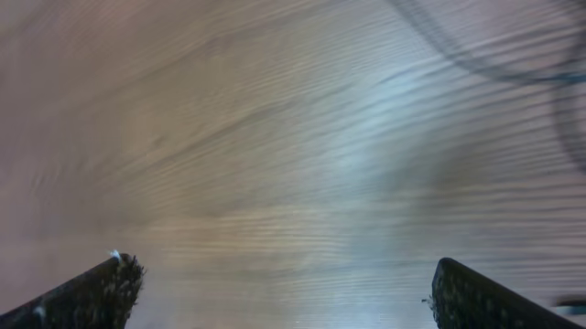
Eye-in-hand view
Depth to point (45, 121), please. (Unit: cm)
52.4 cm
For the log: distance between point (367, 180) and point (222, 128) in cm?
18.7 cm
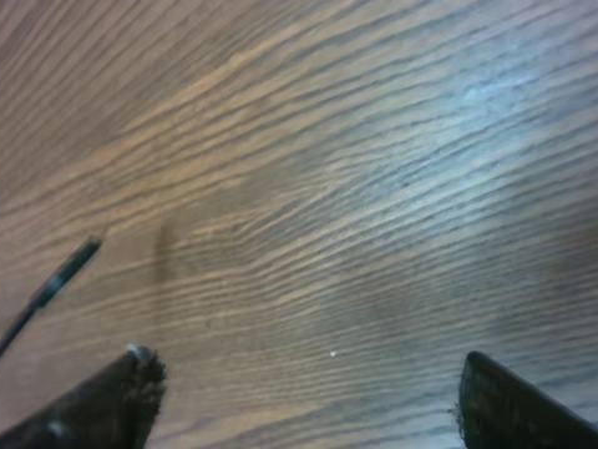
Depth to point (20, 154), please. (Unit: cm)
27.0 cm
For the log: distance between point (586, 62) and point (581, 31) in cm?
1.0 cm
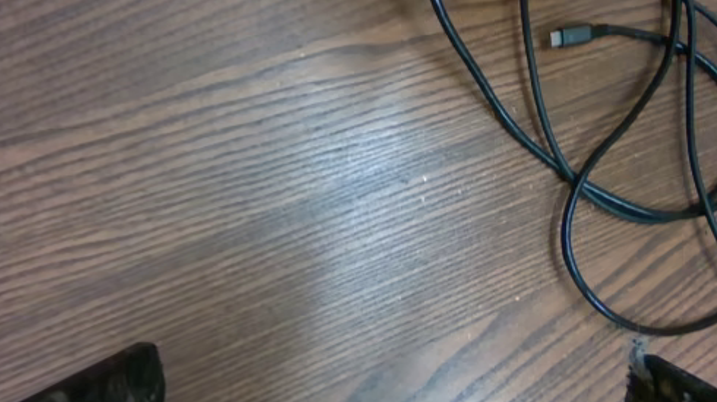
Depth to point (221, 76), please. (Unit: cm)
23.8 cm
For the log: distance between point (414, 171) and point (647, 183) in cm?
14.0 cm
